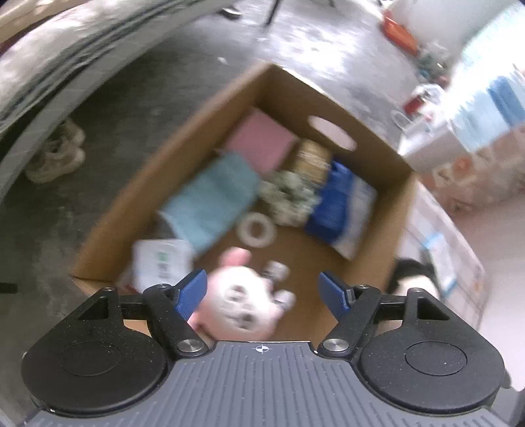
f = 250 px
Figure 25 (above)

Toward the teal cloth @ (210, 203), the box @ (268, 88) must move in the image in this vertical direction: down.
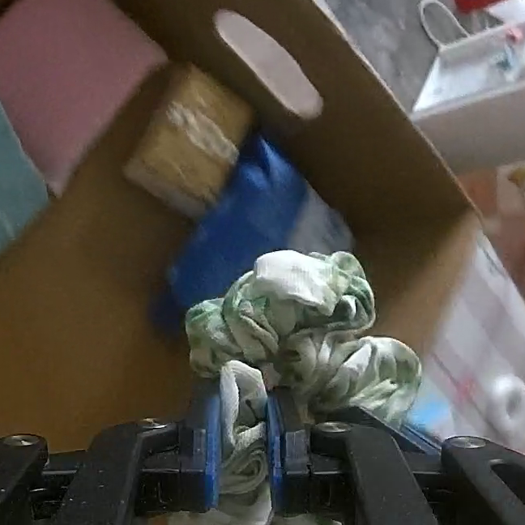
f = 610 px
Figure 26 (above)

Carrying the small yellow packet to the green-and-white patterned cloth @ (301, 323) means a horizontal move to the right in the frame.
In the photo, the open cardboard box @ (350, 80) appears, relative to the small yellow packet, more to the right.
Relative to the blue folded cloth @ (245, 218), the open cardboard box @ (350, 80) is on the right in the image.
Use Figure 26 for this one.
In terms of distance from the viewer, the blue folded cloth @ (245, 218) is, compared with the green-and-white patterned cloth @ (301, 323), farther.
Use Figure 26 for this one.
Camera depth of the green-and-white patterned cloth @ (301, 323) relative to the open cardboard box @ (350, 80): closer.
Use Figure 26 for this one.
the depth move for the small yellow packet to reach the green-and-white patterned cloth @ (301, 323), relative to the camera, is closer
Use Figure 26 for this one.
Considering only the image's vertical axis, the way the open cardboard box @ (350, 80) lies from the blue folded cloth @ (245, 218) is up.
